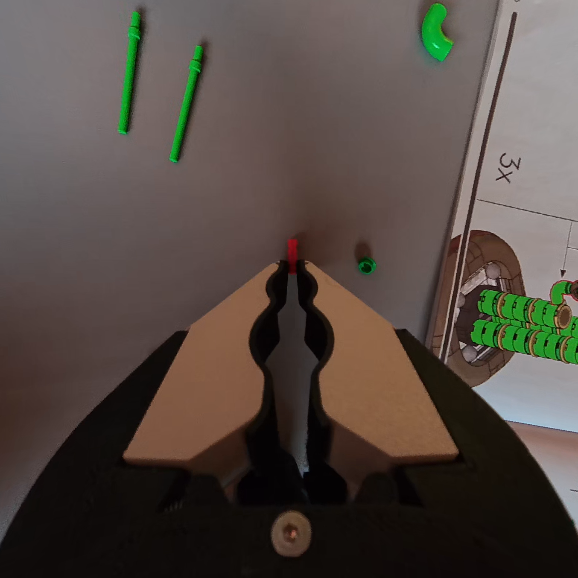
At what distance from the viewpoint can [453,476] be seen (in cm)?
6.0

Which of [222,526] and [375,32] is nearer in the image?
[222,526]

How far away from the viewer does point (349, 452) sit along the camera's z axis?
0.221ft

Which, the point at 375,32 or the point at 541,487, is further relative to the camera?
the point at 375,32

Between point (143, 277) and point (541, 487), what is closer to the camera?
point (541, 487)

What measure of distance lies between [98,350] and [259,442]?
0.114m

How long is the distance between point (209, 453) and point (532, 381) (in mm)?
161

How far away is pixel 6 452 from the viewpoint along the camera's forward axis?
15.5 cm

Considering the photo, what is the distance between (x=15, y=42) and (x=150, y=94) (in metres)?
0.057

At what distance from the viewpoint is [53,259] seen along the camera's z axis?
152 millimetres

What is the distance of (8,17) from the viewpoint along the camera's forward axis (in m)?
0.146

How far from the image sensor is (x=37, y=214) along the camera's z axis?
0.494 ft

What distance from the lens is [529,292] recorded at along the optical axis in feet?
0.518

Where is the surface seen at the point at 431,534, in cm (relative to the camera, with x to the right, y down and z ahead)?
(2.1, 3.6, 4.9)

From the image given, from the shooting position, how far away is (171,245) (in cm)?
15.3

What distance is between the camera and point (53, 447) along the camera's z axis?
15.6 cm

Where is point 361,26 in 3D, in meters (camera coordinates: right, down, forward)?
(0.032, -0.113, 0.150)

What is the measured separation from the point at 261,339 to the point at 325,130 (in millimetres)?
103

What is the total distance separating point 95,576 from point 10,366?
0.144 m

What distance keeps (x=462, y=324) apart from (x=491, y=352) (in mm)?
19

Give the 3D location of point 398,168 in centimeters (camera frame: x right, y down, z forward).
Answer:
(5.0, -5.4, 15.4)
